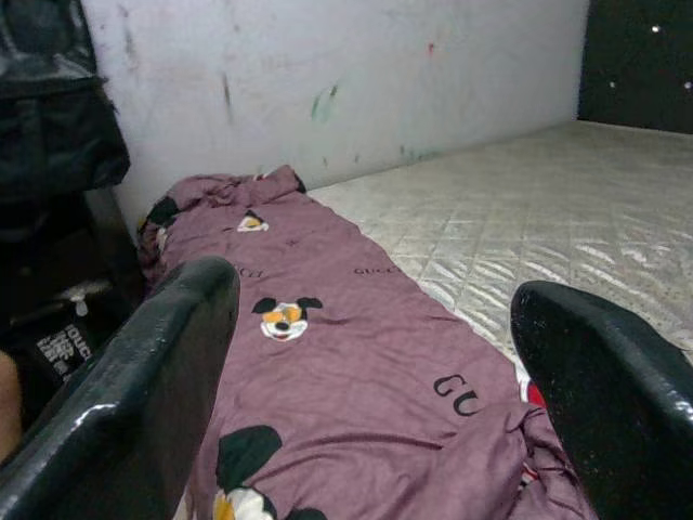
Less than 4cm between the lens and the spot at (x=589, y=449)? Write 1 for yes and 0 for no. 0
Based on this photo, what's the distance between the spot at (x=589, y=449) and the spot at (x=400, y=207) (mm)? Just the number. 1178
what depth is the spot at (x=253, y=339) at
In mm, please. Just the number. 735
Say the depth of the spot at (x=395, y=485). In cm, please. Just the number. 44.6
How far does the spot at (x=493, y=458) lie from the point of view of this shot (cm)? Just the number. 42.2
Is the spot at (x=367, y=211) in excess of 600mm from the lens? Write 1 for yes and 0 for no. 1
